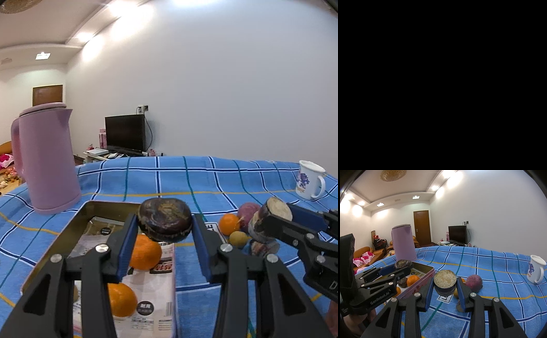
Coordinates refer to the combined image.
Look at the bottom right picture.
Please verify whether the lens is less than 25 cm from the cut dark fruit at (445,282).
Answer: yes
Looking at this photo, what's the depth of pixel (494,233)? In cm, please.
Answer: Estimated at 117.2 cm.
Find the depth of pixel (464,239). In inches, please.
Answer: The camera is 70.3 in from pixel (464,239).
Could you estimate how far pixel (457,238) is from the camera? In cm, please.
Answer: Somewhere near 201.5 cm.
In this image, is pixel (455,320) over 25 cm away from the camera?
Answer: no
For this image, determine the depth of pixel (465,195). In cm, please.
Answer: Somewhere near 144.4 cm.
